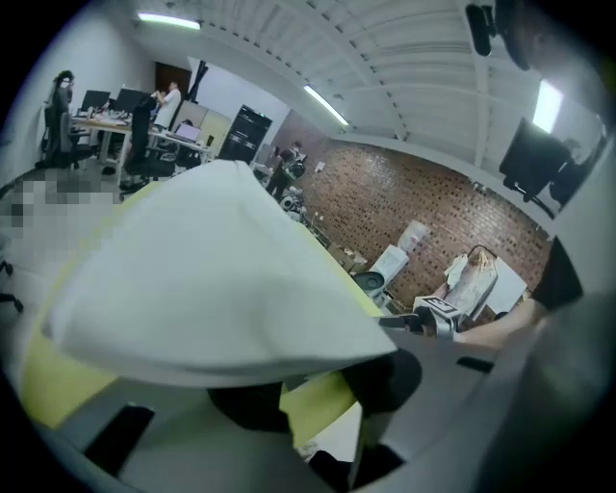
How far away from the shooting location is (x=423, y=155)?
198.7 centimetres

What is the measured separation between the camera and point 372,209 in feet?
8.775

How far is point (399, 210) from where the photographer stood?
2.292 meters

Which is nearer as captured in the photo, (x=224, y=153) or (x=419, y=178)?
(x=419, y=178)

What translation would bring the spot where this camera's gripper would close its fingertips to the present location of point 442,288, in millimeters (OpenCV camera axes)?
(1544, 429, 1243)

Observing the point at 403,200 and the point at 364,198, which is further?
the point at 364,198

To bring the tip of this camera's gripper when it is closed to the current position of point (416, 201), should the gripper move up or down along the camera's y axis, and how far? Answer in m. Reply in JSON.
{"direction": "up", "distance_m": 0.832}

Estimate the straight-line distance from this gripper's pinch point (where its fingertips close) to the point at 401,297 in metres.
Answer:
2.562

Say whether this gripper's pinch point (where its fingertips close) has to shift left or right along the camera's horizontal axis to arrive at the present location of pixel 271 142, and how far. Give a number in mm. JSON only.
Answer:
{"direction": "left", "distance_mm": 2303}

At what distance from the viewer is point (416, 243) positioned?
1886mm

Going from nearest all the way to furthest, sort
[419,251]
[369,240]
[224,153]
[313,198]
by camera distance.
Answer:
[419,251]
[369,240]
[313,198]
[224,153]

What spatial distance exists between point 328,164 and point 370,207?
76.70 inches

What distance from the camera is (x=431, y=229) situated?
6.177 feet

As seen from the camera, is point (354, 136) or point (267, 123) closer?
point (354, 136)

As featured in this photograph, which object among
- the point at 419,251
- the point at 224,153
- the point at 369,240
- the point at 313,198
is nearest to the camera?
the point at 419,251

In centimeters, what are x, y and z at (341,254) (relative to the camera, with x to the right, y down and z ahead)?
(50.5, 11.7, 242.2)

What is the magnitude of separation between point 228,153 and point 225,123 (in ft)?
11.447

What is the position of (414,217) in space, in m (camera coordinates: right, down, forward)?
(1.709, -0.509, 2.103)

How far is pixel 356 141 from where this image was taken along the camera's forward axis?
10.240ft

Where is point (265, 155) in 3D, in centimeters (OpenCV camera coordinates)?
(-252.5, -507.1, 703.8)

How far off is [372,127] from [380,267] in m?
3.217

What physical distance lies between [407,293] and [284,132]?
8.586 metres

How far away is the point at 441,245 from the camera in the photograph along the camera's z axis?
5.768ft

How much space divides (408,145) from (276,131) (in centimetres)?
786.1

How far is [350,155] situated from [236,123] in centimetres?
724.5

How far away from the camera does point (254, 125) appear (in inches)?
255.04

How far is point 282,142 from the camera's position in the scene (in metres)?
6.223
